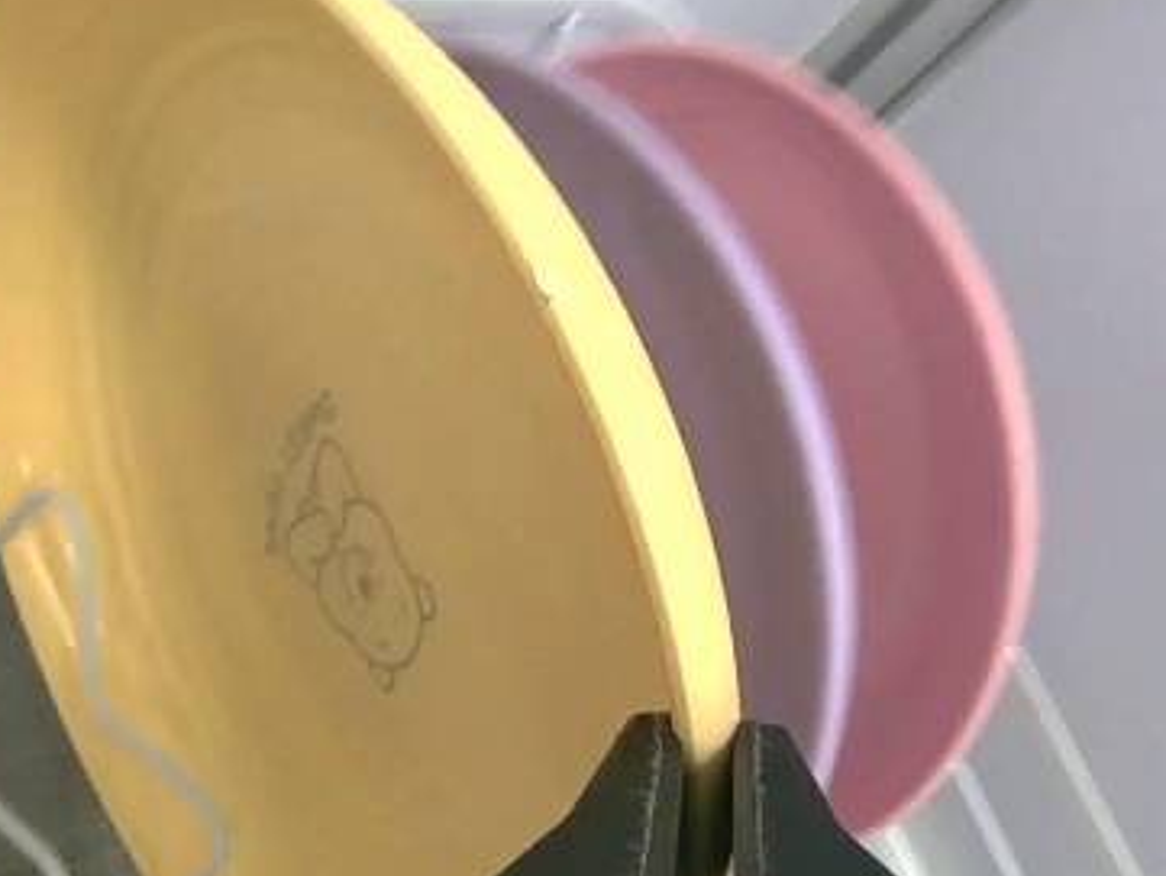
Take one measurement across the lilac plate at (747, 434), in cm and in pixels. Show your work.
Real size ≈ 11.9 cm
Edge pixels: (565, 66), (852, 695)
Size in pixels = √((852 − 565)² + (695 − 66)²) = 691 px
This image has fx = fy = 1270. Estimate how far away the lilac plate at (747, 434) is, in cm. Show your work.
Depth = focal length × real size / size in pixels = 1270 × 11.9 / 691 = 21.9 cm
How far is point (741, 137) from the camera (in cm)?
27.0
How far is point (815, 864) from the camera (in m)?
0.097
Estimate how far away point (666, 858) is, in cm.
10.4
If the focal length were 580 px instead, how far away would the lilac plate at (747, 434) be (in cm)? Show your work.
Depth = focal length × real size / size in pixels = 580 × 11.9 / 691 = 10.0 cm
